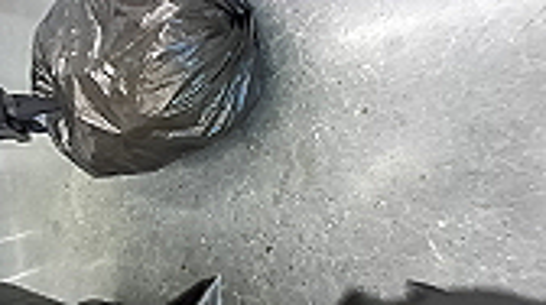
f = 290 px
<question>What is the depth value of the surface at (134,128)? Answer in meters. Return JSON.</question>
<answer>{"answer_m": 0.339}</answer>
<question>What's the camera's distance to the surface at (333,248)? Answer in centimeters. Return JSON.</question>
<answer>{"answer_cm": 37.3}</answer>
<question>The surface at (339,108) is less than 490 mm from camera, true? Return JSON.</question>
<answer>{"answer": true}</answer>
